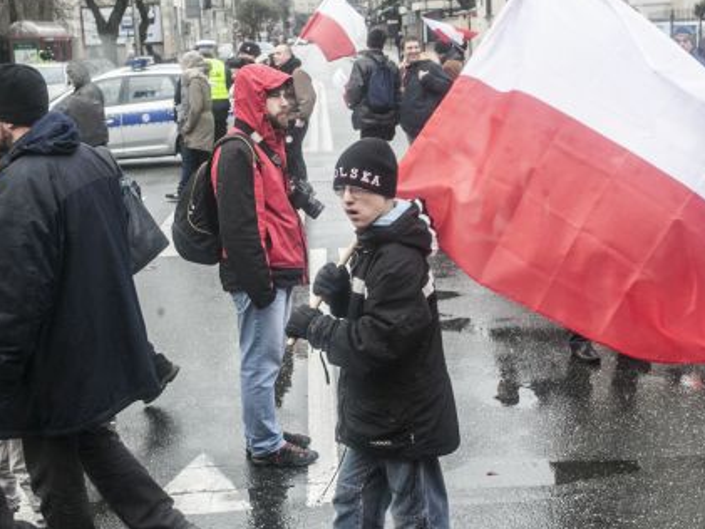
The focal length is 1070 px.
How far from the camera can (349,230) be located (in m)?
12.0

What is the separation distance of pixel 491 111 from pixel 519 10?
41cm

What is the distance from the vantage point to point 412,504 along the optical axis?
3808 millimetres

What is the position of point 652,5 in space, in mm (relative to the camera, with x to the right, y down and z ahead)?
(9161, -7903, 32667)

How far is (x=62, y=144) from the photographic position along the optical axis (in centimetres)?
405

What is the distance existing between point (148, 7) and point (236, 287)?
185 feet

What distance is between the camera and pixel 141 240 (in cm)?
539

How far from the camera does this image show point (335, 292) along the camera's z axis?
3.85 m

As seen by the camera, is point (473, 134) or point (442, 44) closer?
point (473, 134)

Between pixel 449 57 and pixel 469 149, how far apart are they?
31.3ft

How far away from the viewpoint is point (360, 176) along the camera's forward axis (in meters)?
3.71

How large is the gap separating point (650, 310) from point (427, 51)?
9.81 meters

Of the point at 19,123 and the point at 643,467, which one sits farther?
the point at 643,467

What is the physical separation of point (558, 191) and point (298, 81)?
25.2ft

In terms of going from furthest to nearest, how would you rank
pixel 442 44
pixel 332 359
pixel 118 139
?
pixel 118 139 > pixel 442 44 > pixel 332 359

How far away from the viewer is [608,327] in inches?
151

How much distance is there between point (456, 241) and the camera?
161 inches

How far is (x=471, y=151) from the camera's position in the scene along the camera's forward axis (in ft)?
13.6

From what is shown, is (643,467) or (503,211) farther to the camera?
(643,467)

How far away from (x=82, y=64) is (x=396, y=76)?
3514mm

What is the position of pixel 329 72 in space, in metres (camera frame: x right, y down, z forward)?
(-1.05, -8.63, 48.30)

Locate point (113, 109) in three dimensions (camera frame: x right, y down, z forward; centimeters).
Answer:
(-396, -256, 1780)

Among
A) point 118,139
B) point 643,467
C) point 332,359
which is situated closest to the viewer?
point 332,359
